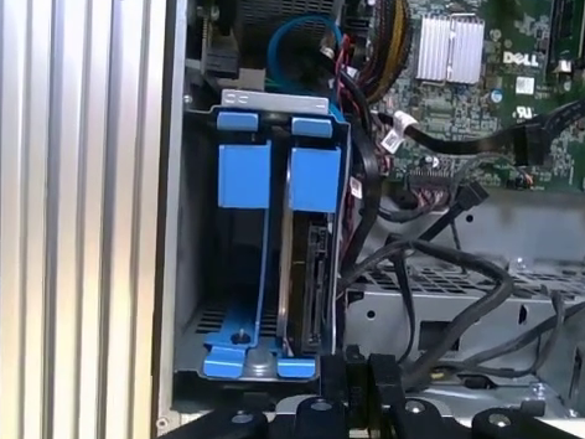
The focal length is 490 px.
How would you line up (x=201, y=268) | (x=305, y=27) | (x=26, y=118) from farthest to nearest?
(x=26, y=118)
(x=201, y=268)
(x=305, y=27)

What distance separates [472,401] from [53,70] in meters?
0.338

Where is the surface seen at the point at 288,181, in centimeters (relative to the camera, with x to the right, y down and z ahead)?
(-0.2, -1.6, 21.1)

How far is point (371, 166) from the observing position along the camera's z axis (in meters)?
0.241

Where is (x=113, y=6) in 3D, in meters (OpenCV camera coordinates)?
(-0.124, -0.148, 0.345)

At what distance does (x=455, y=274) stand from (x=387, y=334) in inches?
3.63

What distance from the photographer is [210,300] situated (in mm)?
322

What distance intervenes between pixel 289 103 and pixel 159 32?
0.192 metres

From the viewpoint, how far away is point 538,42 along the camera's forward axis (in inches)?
13.22

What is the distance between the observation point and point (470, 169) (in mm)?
345

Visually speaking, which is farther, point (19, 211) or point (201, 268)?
point (19, 211)

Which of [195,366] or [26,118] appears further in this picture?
[26,118]

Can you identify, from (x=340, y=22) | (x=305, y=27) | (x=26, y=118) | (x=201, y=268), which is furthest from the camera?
(x=26, y=118)

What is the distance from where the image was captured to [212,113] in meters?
0.203

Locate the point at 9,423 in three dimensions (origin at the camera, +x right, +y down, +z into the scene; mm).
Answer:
(-209, 150, 367)

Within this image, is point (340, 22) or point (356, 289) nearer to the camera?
point (356, 289)

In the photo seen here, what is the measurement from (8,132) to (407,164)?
10.99 inches

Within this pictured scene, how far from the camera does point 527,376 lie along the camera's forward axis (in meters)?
0.262

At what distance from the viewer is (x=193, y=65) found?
0.675 feet

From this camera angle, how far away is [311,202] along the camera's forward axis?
20.6 cm

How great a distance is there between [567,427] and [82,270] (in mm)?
318

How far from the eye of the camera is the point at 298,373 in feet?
0.684

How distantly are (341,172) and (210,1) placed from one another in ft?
0.305
